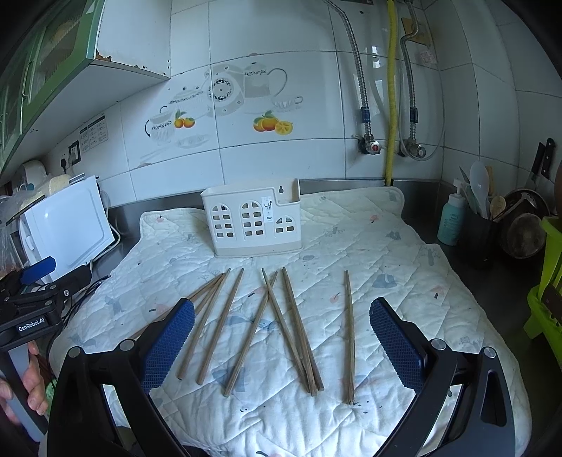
point x=141, y=201 depth (from camera): 598mm
more distant of point x=313, y=287 / point x=322, y=61: Point x=322, y=61
depth reading for point x=387, y=84: 379mm
